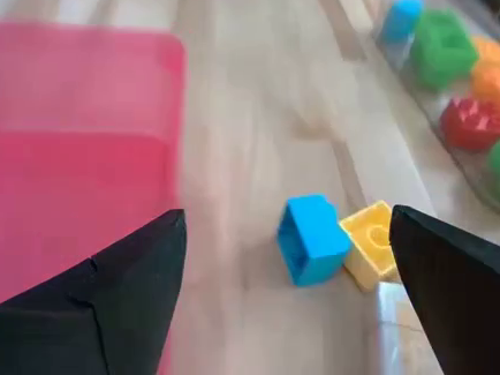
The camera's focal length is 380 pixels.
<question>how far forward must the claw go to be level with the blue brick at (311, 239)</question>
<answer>5.2 cm</answer>
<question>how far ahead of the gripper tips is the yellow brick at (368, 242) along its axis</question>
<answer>6.3 cm</answer>
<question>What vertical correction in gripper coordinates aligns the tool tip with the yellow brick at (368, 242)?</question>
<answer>down by 4.5 cm</answer>
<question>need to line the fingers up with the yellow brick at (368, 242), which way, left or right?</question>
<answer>right</answer>
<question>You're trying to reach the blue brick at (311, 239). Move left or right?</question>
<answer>right</answer>
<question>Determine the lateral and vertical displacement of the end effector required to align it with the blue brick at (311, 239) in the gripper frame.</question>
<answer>right by 1.2 cm and down by 3.6 cm</answer>
